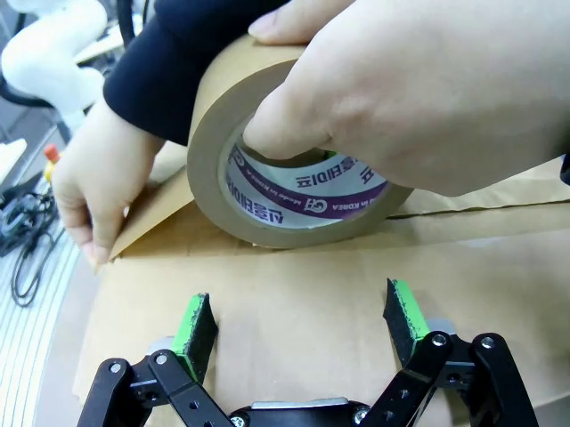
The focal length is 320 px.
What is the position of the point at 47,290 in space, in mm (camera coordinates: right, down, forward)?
(-450, 133, 482)

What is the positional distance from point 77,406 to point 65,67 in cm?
50.0

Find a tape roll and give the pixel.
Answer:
[295,192]

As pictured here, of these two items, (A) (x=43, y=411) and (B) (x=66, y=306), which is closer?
(A) (x=43, y=411)

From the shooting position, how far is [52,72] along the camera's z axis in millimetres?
389

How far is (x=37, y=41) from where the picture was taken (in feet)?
1.106

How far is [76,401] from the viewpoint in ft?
0.736

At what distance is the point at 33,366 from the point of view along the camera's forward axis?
1.252ft

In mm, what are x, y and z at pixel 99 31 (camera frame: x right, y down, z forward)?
(-377, -380, 495)

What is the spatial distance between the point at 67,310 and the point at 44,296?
10.96 inches

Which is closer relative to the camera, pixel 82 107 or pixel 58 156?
pixel 82 107

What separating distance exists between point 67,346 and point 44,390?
0.060m

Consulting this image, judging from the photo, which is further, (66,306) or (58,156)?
(58,156)

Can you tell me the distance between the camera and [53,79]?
1.311ft

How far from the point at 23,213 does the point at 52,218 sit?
9.8 cm

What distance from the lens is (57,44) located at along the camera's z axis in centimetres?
37.4

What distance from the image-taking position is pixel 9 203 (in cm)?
66.3

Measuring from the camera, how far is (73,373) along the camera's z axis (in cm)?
24.5
